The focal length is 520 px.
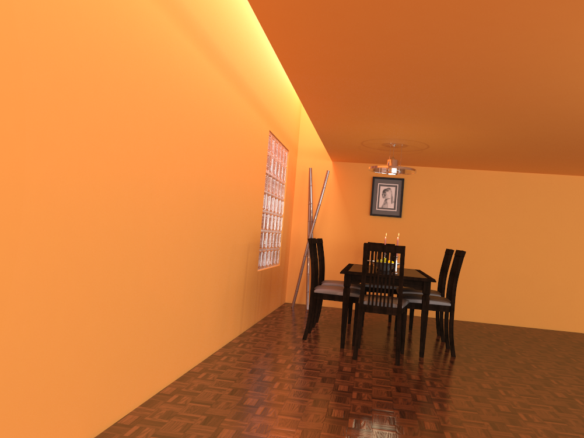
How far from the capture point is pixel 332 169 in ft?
20.1

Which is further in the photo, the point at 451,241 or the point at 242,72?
the point at 451,241

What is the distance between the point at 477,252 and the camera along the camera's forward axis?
583 centimetres

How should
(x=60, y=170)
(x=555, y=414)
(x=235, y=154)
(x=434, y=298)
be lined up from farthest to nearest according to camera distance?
(x=434, y=298)
(x=235, y=154)
(x=555, y=414)
(x=60, y=170)

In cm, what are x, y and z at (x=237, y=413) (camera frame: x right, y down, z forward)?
(-24, 87, 231)

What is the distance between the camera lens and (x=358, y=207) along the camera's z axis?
6.06 m

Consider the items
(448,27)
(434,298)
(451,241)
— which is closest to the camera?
(448,27)

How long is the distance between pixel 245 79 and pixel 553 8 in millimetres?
2190

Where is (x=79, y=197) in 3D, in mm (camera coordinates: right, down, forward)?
(-707, -72, 1719)

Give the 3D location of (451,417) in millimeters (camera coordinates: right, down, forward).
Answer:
(767, 958, 2491)

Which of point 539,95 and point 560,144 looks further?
point 560,144

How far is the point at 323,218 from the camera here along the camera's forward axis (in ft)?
20.1

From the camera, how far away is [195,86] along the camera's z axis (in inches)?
106

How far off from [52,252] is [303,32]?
141 cm

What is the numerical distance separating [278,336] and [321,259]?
34.0 inches

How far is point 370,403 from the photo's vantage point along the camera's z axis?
8.58ft

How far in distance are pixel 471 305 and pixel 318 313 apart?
1.99 metres

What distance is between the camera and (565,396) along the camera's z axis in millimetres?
3038

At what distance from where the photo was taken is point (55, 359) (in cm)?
166

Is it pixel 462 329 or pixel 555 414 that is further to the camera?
pixel 462 329

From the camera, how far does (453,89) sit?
2.94 metres

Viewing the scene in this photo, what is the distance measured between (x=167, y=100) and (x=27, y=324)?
1215 mm

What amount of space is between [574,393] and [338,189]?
3494mm
